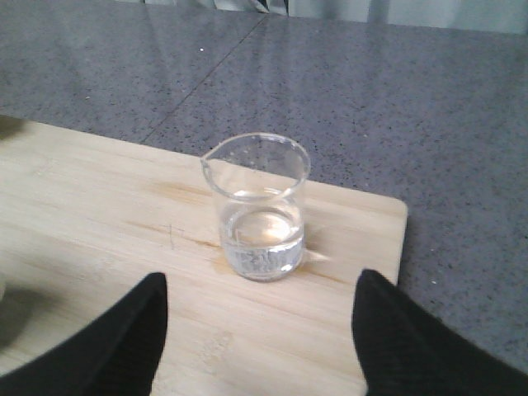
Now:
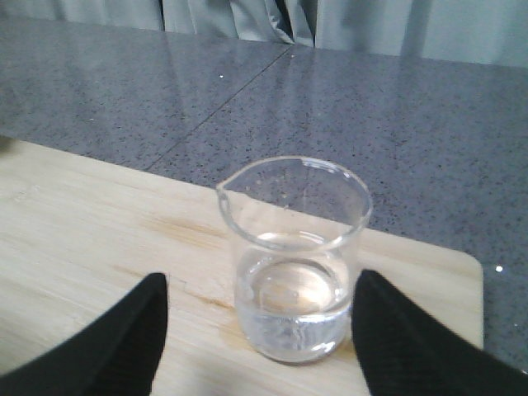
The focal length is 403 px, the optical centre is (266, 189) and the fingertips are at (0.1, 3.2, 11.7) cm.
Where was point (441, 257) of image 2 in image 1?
[378, 203]
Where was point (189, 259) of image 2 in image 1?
[184, 213]
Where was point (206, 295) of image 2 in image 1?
[199, 239]
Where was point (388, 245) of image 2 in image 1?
[338, 195]
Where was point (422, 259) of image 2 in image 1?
[363, 205]
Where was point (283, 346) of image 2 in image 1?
[256, 270]
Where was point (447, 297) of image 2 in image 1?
[378, 231]
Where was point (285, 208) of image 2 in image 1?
[253, 171]
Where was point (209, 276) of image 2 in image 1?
[201, 225]
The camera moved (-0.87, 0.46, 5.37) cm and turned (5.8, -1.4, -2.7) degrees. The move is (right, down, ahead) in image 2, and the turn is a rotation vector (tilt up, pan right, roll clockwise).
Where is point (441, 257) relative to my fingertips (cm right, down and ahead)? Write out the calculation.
Match in image 1: (378, 203)
Lens distortion: small
Corrected for the turn = (378, 203) rotated by (-5.8, 1.4, 2.7) degrees = (388, 250)
Disparity in x = 388 - 441 = -53 px
Pixels from centre = 388 - 266 = 122 px
Depth = (focal length * move right - pixels from centre * move ahead) / disparity = (403 * (-0.87) - 122 * 5.37) / (-53) = (-350.61 - 655.14) / (-53) = -1005.75 / (-53) = 19.0 cm
Right of the camera = (x - centre x) * depth / focal length = (441 - 266) * 19.0 / 403 = 8.3 cm
Down from the camera = (y - centre y) * depth / focal length = (257 - 189) * 19.0 / 403 = 3.2 cm
From the fingertips = (right, down, depth) - fingertips = (8.3, 3.2, 19.0) - (0.1, 3.2, 11.7) = (8.2, 0.0, 7.3) cm
Is that point where the fingertips would close? no
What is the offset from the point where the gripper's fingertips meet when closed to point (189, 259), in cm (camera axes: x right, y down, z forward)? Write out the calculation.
Match in image 1: (184, 213)
Lens distortion: small
Corrected for the turn = (184, 213) rotated by (-5.8, 1.4, 2.7) degrees = (191, 250)
Disparity in y = 250 - 259 = -9 px, too small to triangulate
Depth by eye ~ 19.1 cm
Right of the camera = (x - centre x) * depth / focal length = (189 - 266) * 19.1 / 403 = -3.6 cm
Down from the camera = (y - centre y) * depth / focal length = (259 - 189) * 19.1 / 403 = 3.3 cm
From the fingertips = (right, down, depth) - fingertips = (-3.6, 3.3, 19.1) - (0.1, 3.2, 11.7) = (-3.7, 0.1, 7.4) cm
Is that point where the fingertips would close? no
